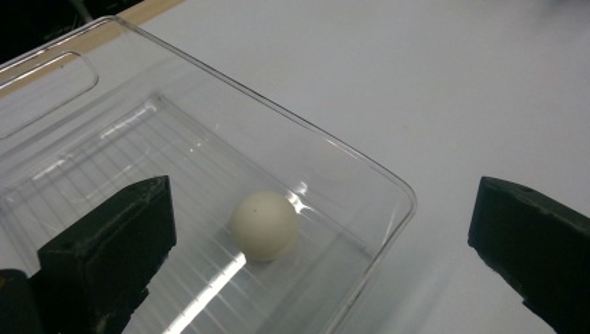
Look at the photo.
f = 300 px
Considering only the image's vertical axis, the way the tray at (124,114) lies from the white ball is up.
Pushing the tray at (124,114) to the white ball moves it, in depth from the camera, closer
For the white ball to get to the tray at (124,114), it must be dragged across the image to the left.
